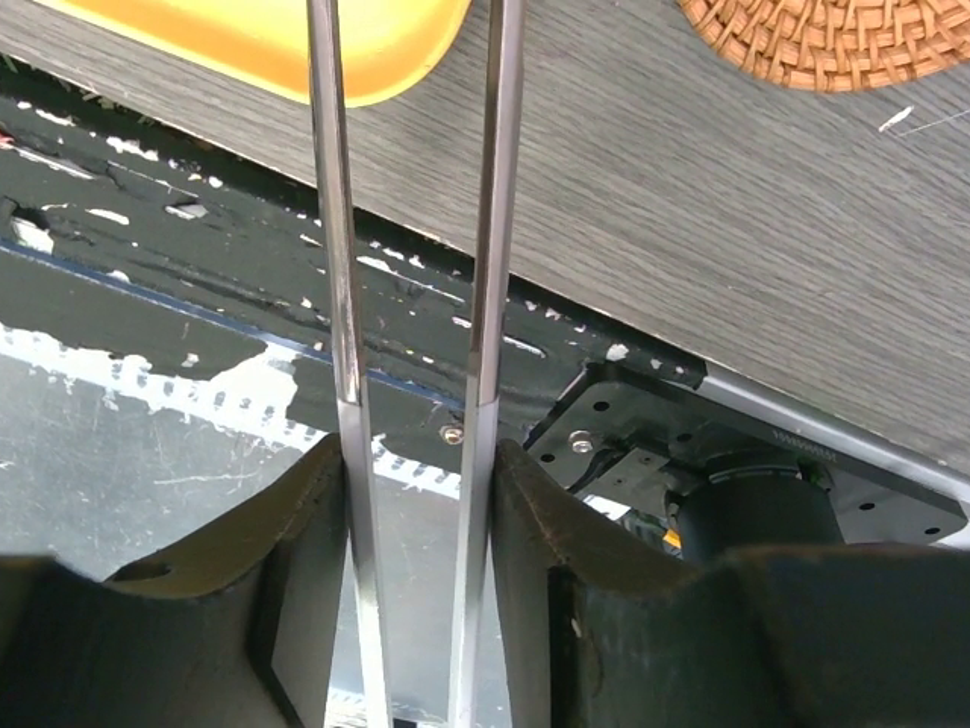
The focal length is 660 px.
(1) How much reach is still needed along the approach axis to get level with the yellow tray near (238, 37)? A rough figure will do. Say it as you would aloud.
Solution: Ninety-four millimetres
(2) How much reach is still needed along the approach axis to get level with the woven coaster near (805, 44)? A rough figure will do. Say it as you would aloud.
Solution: Eighty millimetres
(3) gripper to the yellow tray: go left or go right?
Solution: Left
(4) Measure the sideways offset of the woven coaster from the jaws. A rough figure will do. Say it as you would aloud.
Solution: Right: ninety-five millimetres
